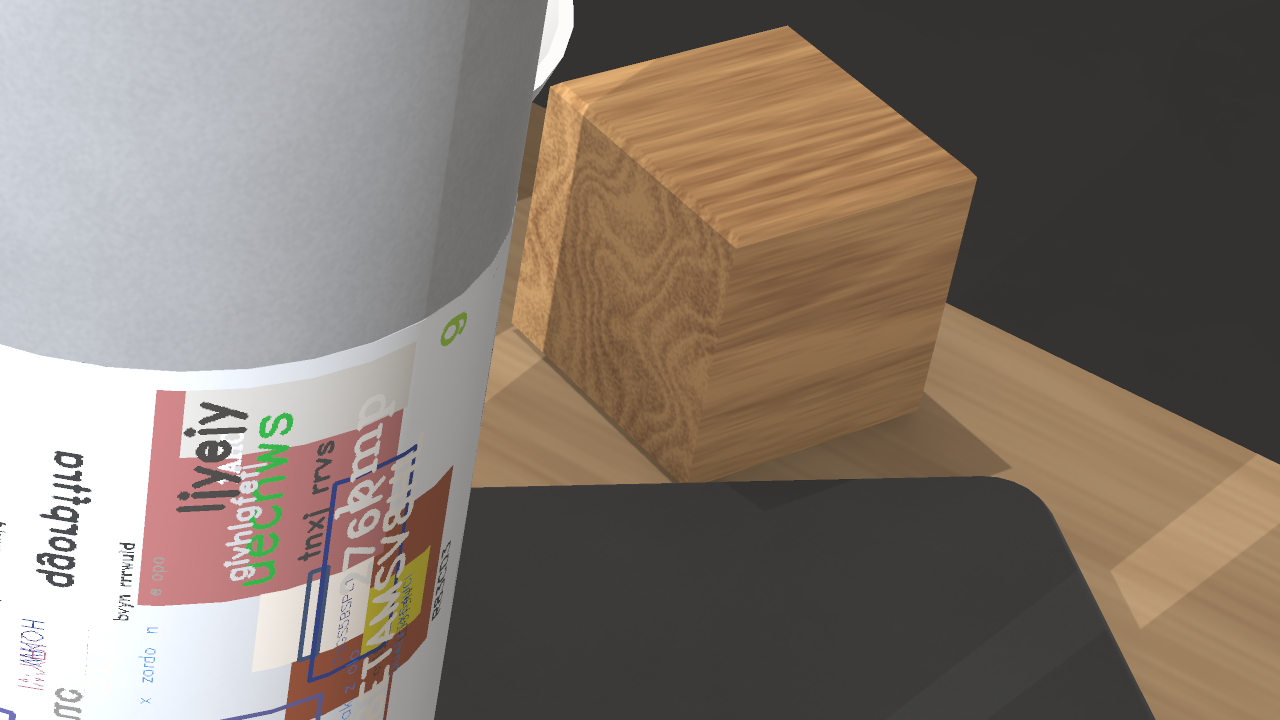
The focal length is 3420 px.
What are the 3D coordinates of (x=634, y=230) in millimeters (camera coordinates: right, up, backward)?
(-1, 23, -617)

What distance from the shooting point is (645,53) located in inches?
100.65

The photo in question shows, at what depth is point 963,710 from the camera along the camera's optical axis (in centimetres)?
57.5

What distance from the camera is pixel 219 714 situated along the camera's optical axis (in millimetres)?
406

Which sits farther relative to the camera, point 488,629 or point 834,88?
point 834,88

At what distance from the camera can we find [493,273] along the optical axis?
0.402m

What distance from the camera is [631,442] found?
2.084ft

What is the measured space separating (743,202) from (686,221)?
1.1 cm

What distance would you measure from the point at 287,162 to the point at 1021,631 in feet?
0.867

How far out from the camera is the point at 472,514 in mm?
598

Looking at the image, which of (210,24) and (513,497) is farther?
(513,497)

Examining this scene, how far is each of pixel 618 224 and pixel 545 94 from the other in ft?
6.155

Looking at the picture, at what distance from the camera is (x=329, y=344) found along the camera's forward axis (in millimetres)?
380

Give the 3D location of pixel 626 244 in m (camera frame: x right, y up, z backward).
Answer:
(-0.002, 0.021, -0.620)

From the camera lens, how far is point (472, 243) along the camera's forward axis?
0.391m

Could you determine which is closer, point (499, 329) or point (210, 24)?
point (210, 24)

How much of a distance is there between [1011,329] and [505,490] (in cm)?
175.2
